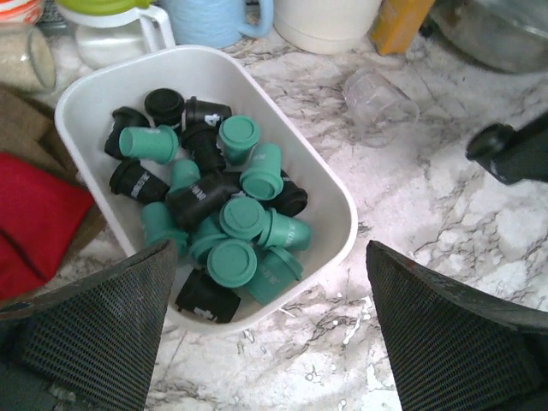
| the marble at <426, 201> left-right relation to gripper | right |
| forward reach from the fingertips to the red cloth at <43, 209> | 8 centimetres |
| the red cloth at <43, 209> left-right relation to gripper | left |
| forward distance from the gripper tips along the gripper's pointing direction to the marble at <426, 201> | 15 centimetres |
